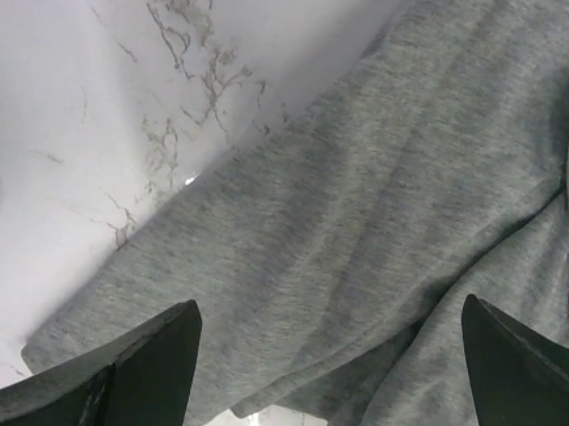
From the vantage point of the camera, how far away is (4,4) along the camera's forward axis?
0.597ft

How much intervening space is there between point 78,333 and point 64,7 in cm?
13.1

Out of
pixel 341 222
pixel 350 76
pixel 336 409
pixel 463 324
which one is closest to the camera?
pixel 463 324

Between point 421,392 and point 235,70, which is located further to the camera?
point 421,392

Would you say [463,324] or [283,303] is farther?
[283,303]

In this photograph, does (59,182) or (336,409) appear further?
(336,409)

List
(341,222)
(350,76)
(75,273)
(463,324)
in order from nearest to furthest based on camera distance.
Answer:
1. (463,324)
2. (350,76)
3. (341,222)
4. (75,273)

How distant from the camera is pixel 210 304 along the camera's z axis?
22.2 cm

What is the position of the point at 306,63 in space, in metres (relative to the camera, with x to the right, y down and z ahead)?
(0.009, -0.056, 0.197)

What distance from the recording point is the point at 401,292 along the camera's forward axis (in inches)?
7.99

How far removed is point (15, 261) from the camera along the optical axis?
21.9 centimetres

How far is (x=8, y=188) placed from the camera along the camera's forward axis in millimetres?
206

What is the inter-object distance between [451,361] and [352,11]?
0.516 ft

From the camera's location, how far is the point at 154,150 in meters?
0.20

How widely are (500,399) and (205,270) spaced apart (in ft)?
0.46

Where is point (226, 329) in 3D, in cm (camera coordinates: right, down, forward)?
(-2.4, 4.9, 21.8)

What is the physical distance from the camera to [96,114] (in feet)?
0.65

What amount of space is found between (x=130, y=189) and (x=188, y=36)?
6.3 centimetres

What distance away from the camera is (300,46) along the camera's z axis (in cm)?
19.4

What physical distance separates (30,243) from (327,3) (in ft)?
0.49

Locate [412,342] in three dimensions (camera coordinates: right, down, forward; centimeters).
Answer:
(6.0, 6.1, 23.3)

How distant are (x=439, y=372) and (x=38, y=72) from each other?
202 mm

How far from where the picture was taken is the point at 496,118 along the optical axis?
196mm
